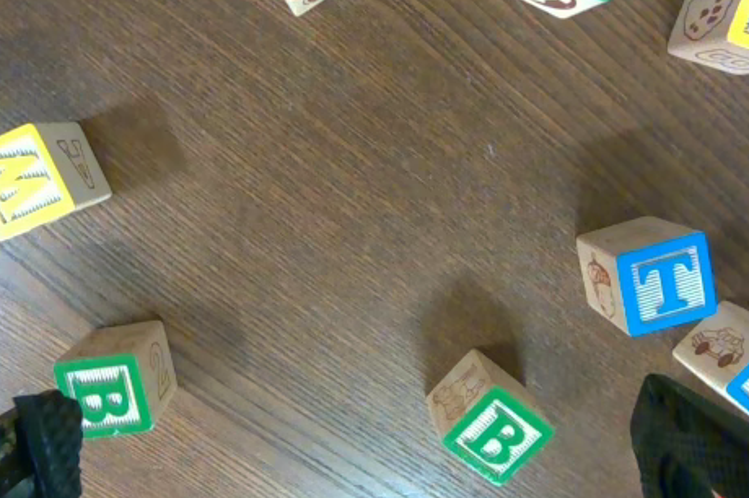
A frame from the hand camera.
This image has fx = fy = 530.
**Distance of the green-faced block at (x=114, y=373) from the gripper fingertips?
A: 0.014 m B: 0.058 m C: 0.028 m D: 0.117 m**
D: 0.117 m

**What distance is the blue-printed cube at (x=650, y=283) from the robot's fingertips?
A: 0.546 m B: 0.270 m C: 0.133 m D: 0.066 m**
C: 0.133 m

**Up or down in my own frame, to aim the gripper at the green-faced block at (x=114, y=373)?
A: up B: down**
B: down

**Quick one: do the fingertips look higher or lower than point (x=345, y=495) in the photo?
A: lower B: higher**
B: higher

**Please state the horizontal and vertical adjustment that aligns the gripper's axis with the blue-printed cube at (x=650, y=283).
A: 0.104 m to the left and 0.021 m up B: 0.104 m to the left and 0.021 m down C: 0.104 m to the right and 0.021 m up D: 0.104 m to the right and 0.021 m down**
D: 0.104 m to the right and 0.021 m down

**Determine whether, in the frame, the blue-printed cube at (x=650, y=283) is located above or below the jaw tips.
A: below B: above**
B: above

